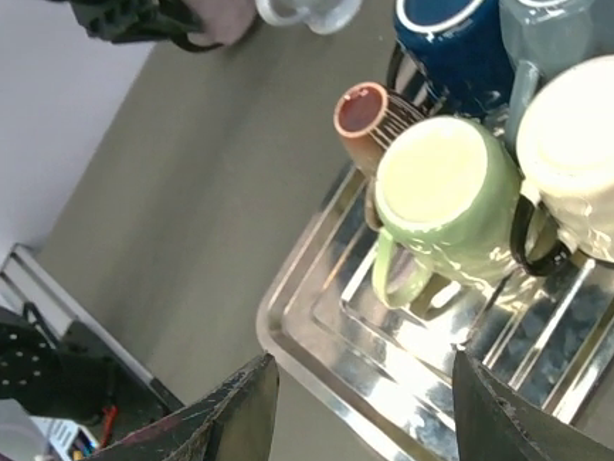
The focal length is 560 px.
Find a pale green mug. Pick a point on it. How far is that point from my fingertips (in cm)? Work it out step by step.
Where the fingertips would meet: at (364, 366), depth: about 14.9 cm
Pale green mug: at (445, 179), depth: about 31.7 cm
Ahead = object depth - fingertip depth = 31.7 - 14.9 = 16.8 cm
Right of the fingertips: about 4.2 cm
Down from the fingertips: about -8.4 cm
Distance = sqrt(ahead^2 + right^2 + down^2) = sqrt(16.8^2 + 4.2^2 + (-8.4)^2) = 19.2 cm
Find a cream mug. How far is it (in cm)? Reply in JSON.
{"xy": [613, 159], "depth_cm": 26.8}
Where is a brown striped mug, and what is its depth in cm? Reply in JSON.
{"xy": [373, 115], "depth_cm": 36.1}
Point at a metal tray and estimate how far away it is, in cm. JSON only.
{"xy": [546, 335], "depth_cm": 35.4}
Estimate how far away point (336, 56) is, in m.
0.52
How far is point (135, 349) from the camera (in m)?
0.55
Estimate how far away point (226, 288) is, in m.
0.51
